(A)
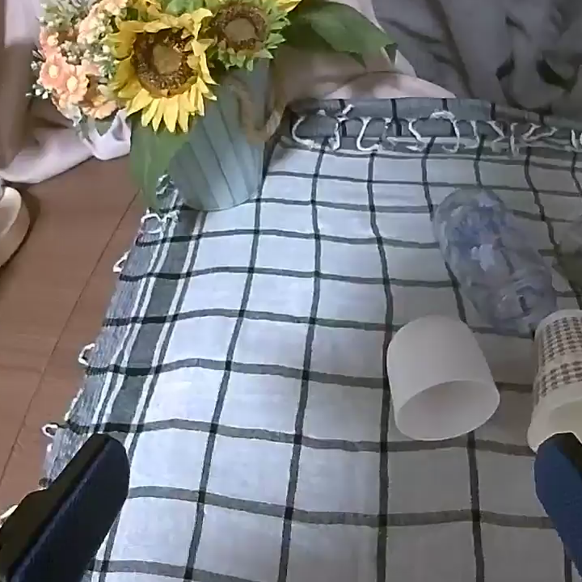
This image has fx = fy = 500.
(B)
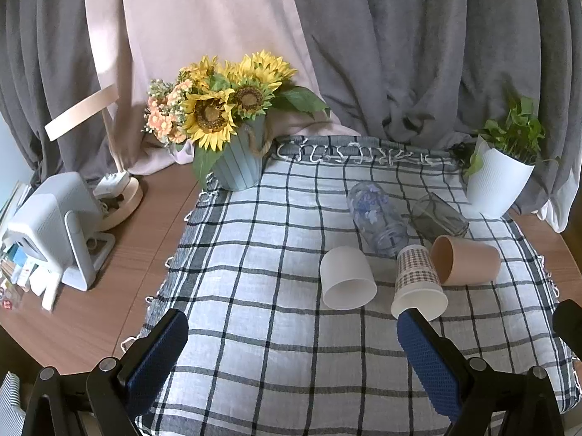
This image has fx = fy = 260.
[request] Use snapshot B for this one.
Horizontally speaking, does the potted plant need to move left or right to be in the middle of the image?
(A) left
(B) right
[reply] A
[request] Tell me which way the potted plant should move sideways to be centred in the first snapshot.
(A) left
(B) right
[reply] B
